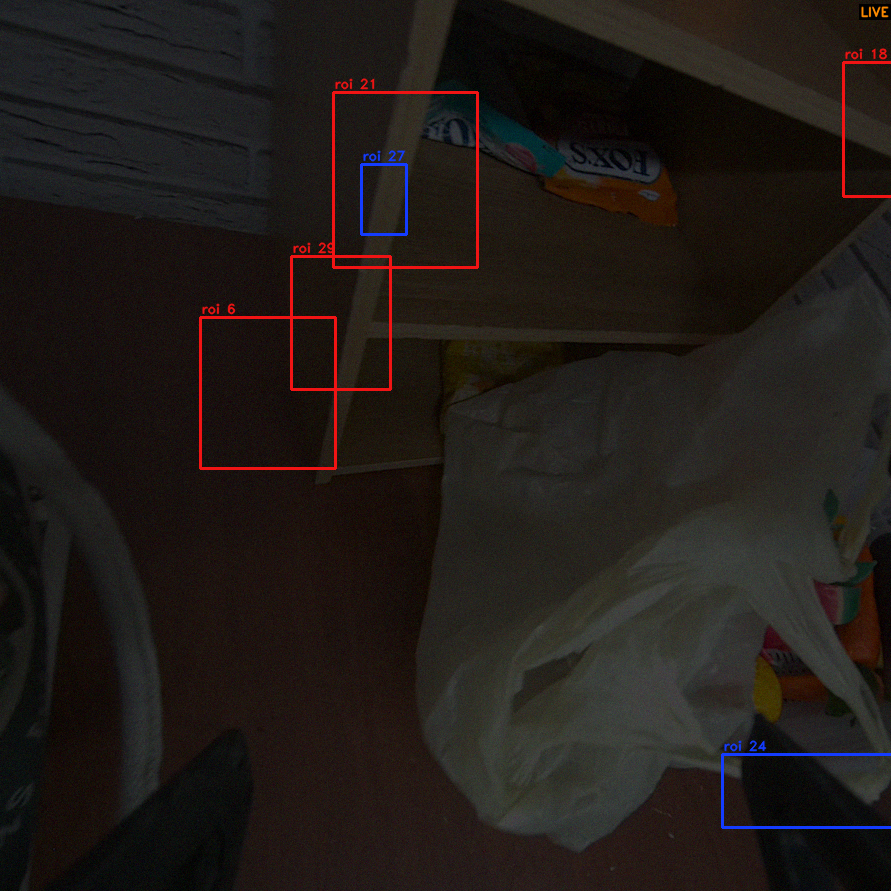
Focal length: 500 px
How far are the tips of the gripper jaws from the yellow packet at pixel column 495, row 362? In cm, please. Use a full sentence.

Distance from the claw tips to the yellow packet at pixel column 495, row 362 is estimated at 41.1 centimeters.

